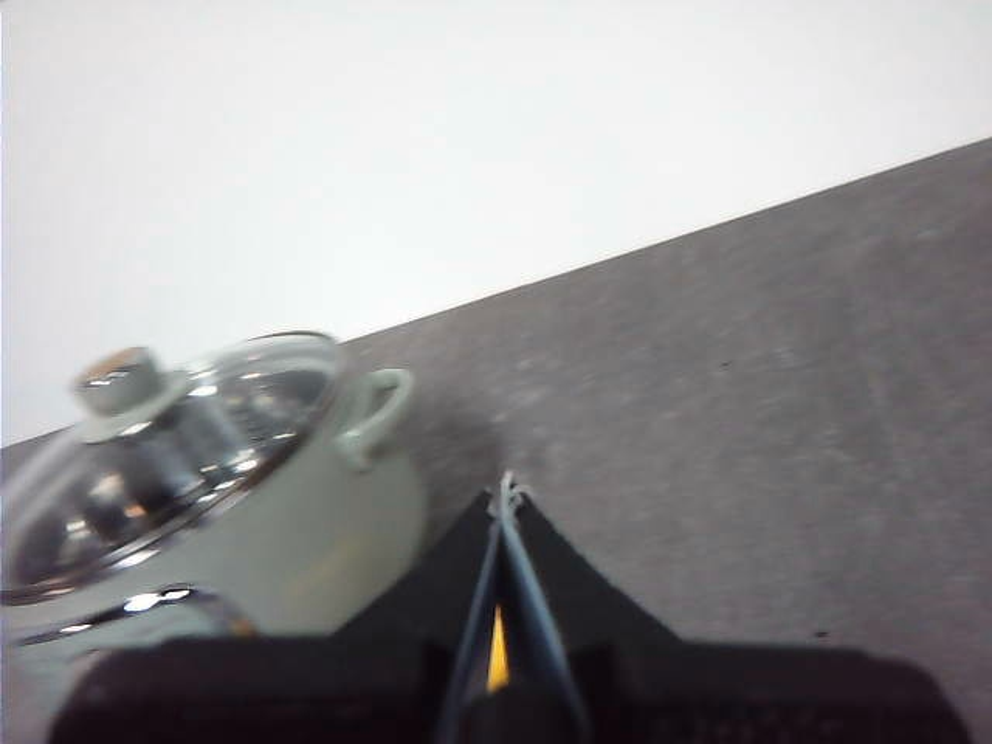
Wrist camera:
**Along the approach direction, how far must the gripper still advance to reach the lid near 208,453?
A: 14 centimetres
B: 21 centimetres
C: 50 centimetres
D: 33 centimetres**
D

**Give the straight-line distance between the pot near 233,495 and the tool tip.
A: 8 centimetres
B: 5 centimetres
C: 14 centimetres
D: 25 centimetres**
D

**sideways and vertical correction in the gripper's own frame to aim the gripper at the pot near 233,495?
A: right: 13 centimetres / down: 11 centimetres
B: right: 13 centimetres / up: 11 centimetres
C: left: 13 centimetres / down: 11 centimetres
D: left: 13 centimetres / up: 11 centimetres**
C

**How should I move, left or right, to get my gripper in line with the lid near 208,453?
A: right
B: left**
B

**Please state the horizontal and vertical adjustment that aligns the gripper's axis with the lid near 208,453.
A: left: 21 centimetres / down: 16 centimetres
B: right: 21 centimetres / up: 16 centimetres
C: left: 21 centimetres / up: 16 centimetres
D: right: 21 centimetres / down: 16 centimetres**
A

